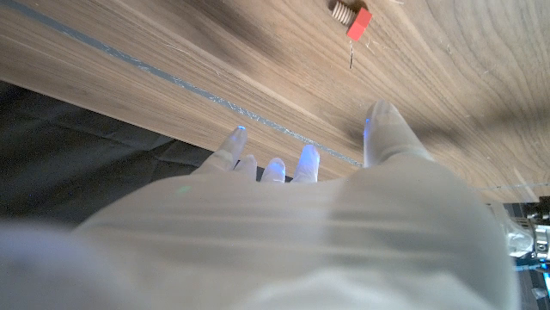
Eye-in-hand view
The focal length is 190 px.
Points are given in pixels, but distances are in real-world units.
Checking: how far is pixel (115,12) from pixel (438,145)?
0.556 metres
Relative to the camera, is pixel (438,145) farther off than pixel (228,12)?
Yep
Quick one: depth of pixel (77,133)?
0.414 metres
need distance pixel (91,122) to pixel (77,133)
0.032 metres
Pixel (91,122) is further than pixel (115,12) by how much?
0.215 metres
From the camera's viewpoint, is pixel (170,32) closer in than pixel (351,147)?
Yep
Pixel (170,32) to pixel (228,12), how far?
0.081 metres
